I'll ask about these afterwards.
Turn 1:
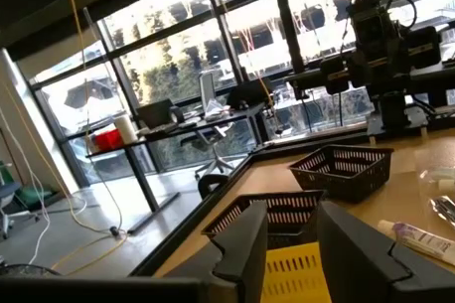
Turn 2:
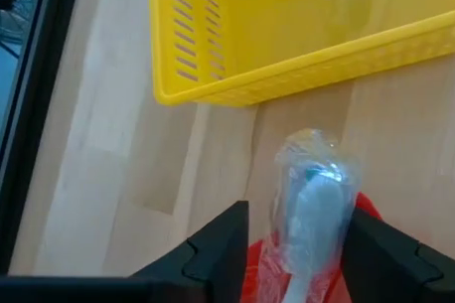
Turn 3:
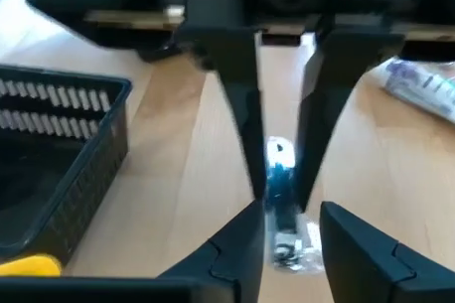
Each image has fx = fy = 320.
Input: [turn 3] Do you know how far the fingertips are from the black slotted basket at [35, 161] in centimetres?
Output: Around 19.3 centimetres, I'd say.
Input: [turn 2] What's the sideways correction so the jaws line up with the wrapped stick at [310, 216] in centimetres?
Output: 0.5 centimetres right, roughly.
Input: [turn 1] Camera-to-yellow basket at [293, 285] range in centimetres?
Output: Its depth is about 34.7 centimetres.
